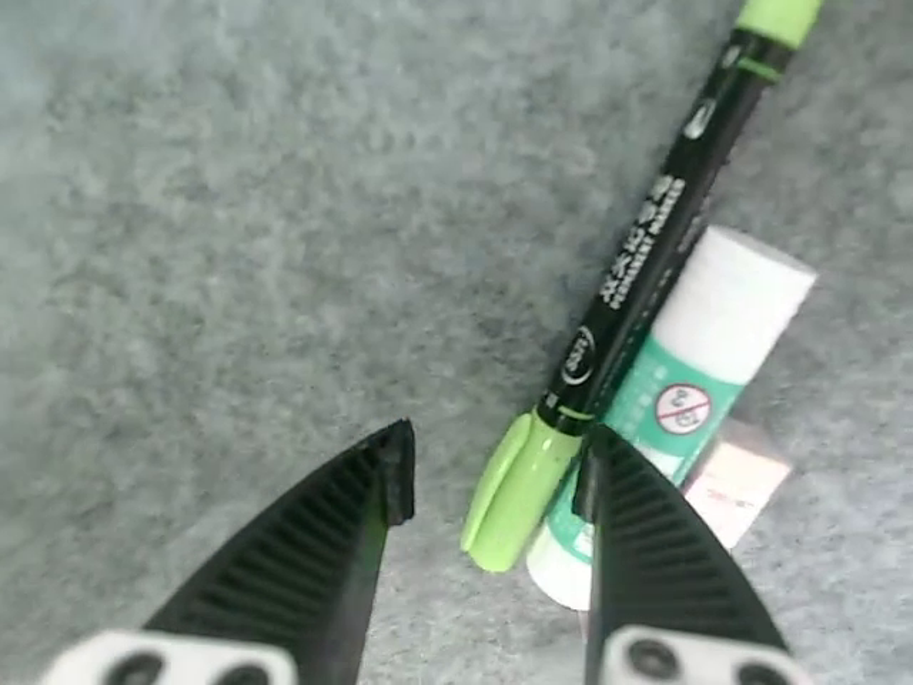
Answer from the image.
- estimated width of the green cap located at (528, 467) (cm): 1.5
- the small eraser located at (739, 474) range from camera (cm): 12.8
